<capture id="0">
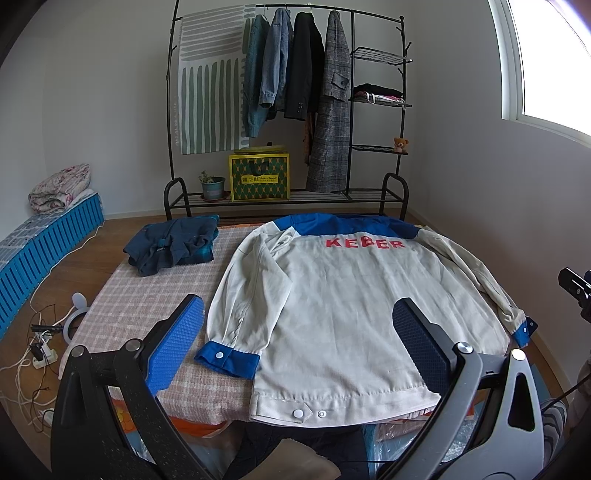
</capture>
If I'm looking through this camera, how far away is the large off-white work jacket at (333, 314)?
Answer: 17.1 inches
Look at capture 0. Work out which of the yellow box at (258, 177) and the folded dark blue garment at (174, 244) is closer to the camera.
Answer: The folded dark blue garment
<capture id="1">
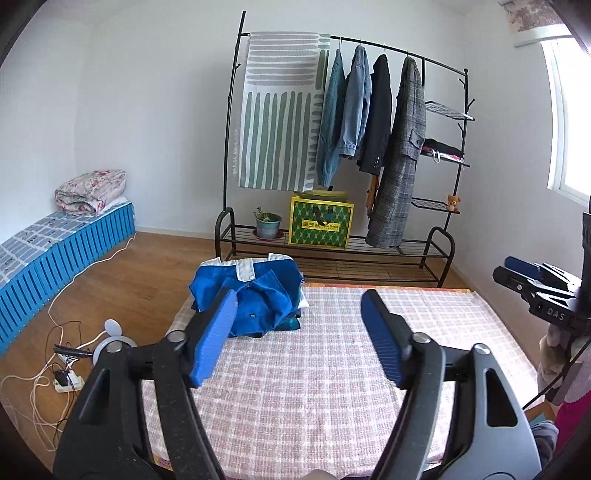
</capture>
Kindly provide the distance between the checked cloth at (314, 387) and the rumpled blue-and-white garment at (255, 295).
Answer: 11.2 inches
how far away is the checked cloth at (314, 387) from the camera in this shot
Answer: 16.7 inches
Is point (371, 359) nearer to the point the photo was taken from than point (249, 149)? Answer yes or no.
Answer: Yes
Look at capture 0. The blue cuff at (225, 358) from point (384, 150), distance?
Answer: 52.1 inches
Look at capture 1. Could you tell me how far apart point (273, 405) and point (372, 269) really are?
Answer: 50.4 inches
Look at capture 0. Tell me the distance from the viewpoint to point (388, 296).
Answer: 18.7 inches
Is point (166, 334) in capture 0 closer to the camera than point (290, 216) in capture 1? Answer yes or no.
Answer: Yes
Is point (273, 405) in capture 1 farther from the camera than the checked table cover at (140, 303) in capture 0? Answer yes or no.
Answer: No
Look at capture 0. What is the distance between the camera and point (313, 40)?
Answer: 31.7 inches
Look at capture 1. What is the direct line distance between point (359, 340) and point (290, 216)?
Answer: 30.9 inches
